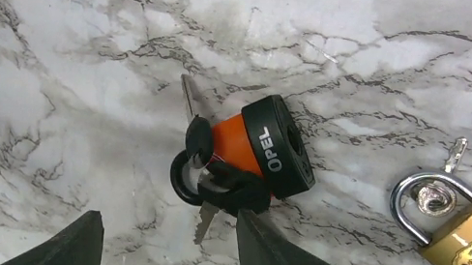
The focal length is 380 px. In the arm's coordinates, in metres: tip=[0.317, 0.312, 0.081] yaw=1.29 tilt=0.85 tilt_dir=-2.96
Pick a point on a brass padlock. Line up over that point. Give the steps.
Brass padlock: at (458, 249)
Where the gripper would land: (211, 199)
Error right in the picture ≈ 0.103 m
Error up in the picture ≈ -0.014 m
Picture right, in the arm's axes = (cos(yaw), sin(yaw)) = (cos(1.29), sin(1.29)) = (0.277, 0.961)
Picture up, in the arm's axes = (-sin(yaw), cos(yaw)) = (-0.961, 0.277)
Move = error right · picture right + error up · picture up = 0.103 · (0.277, 0.961) + (-0.014) · (-0.961, 0.277) = (0.042, 0.095) m
Target = tip + move = (0.317, 0.312) + (0.042, 0.095) = (0.359, 0.407) m
Length of the move = √(0.042² + 0.095²) = 0.104 m
Lined up already (within 0.02 m)? 0.104 ≥ 0.02, so no
